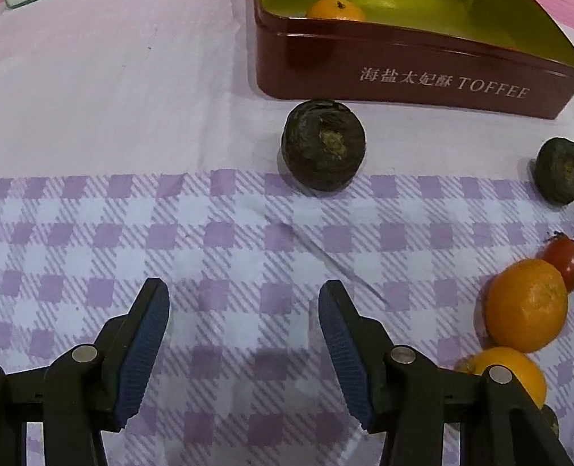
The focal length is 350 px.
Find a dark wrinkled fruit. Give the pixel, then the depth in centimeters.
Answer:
(323, 150), 14.2 centimeters

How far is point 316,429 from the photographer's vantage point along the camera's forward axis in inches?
4.73

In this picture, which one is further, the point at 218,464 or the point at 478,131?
the point at 478,131

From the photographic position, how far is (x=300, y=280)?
0.14m

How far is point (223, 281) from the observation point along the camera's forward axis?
5.53 inches

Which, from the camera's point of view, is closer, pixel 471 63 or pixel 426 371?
pixel 426 371

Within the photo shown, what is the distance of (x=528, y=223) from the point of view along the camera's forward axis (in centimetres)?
16.4

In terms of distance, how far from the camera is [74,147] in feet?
0.52

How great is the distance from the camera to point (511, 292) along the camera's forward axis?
123 millimetres

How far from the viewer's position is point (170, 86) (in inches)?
7.09

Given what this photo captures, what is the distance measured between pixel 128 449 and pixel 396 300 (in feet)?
0.41

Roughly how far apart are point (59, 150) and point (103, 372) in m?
0.14

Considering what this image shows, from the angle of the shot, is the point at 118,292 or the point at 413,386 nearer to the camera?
the point at 413,386

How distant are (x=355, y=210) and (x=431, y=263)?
1.72 inches

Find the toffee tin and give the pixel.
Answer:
(410, 77)

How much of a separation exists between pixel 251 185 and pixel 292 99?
60 mm

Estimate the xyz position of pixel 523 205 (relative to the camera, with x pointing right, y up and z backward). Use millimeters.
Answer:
(138, 11, -168)

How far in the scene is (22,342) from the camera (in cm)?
11.9

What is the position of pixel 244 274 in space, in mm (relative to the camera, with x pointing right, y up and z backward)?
(-17, -17, -142)
